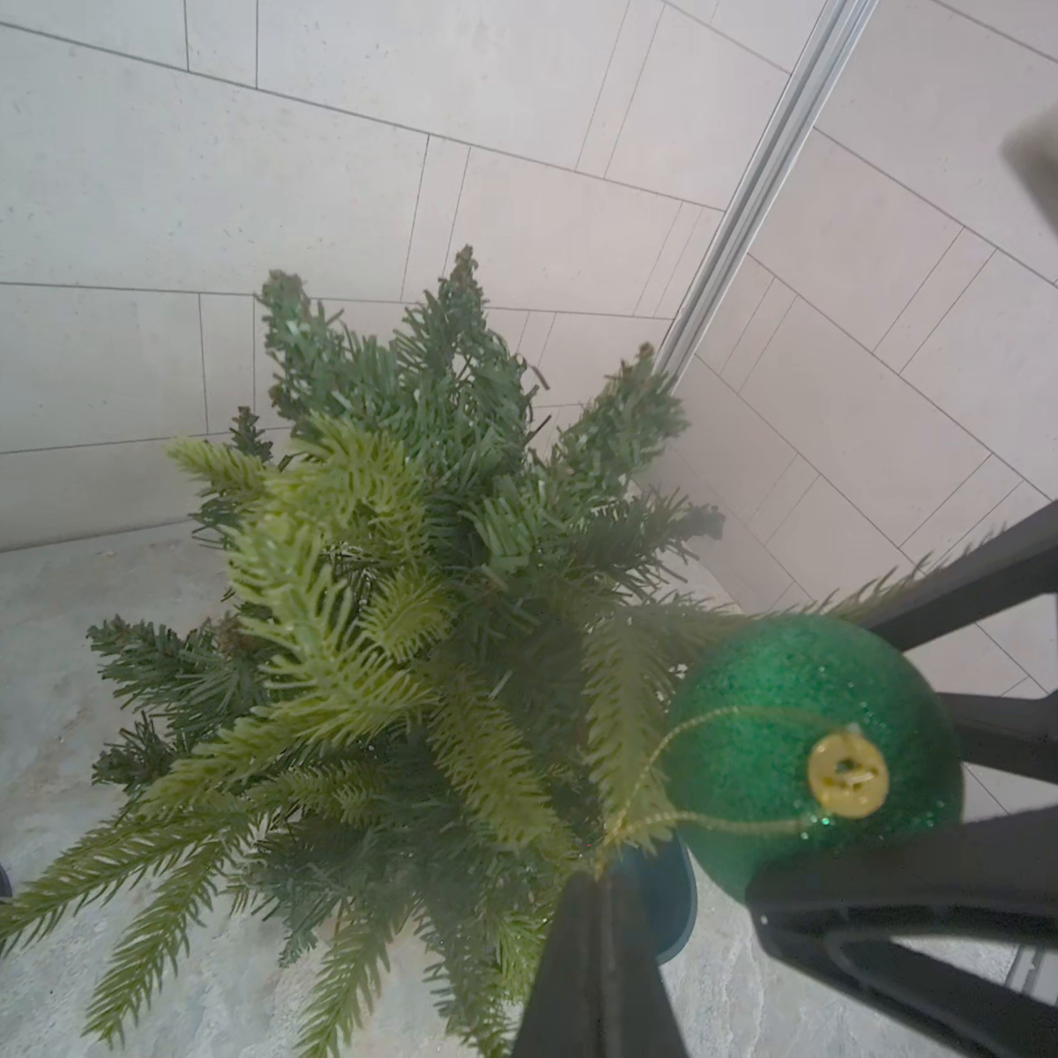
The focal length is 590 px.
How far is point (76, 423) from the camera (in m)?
0.440
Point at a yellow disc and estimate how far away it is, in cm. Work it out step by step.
Position in the image: (843, 769)
Opposite edges: (810, 787), (884, 762)
Apparent size = √((884 − 810)² + (787 − 762)²) = 78 px
True size ≈ 1.3 cm
Depth = focal length × true size ÷ apparent size = 590 × 1.3 ÷ 78 = 9.8 cm
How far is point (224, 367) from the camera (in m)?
0.476
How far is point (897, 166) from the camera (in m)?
0.591
